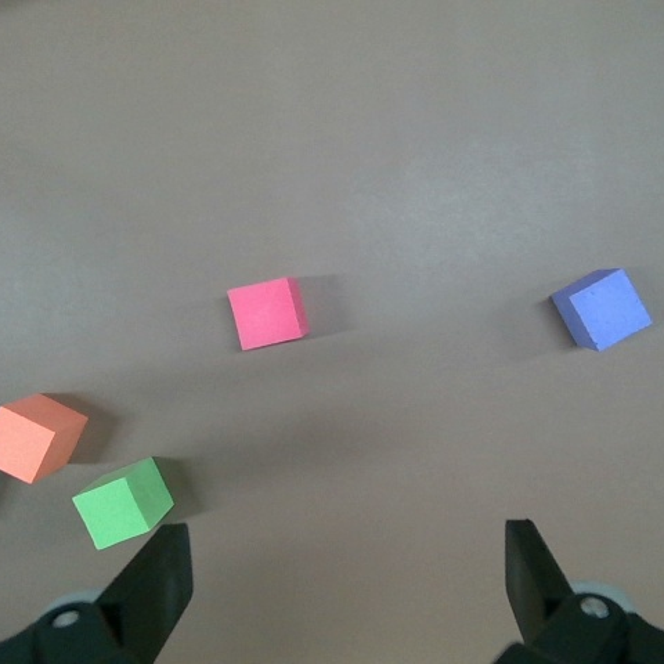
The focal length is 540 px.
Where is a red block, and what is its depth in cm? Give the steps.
Pixel: (269, 310)
Opposite edges: (261, 283), (276, 342)
Size in pixels = sqrt((276 - 261)**2 + (342 - 283)**2) = 61 px
Real size ~ 5.8 cm
Depth = focal length * real size / size in pixels = 540 * 5.8 / 61 = 51.3 cm
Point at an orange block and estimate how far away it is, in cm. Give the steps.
Pixel: (32, 436)
Opposite edges: (14, 475), (52, 398)
Size in pixels = sqrt((52 - 14)**2 + (475 - 398)**2) = 86 px
Real size ~ 8.4 cm
Depth = focal length * real size / size in pixels = 540 * 8.4 / 86 = 52.7 cm
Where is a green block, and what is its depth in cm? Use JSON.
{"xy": [127, 501], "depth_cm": 52.6}
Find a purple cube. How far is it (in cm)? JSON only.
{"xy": [601, 307], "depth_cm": 51.0}
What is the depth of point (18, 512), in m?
0.59
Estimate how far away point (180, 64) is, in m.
0.55
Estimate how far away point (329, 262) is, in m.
0.56
